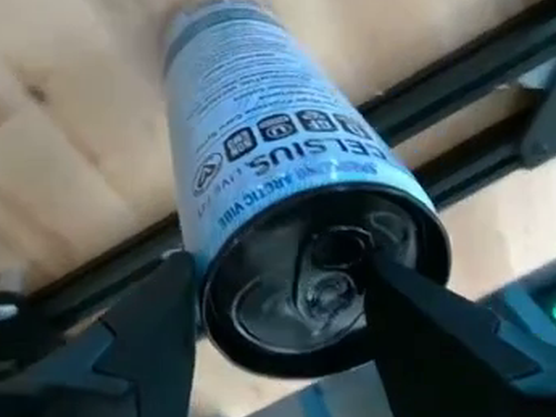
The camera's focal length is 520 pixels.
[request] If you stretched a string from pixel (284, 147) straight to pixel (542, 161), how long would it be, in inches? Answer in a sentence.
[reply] A string stretched from pixel (284, 147) to pixel (542, 161) would measure 8.8 in.
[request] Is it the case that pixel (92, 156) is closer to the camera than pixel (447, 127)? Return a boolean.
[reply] true
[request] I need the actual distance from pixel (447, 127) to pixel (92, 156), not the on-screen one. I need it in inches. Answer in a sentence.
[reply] The estimated distance from pixel (92, 156) to pixel (447, 127) is 7.3 in.
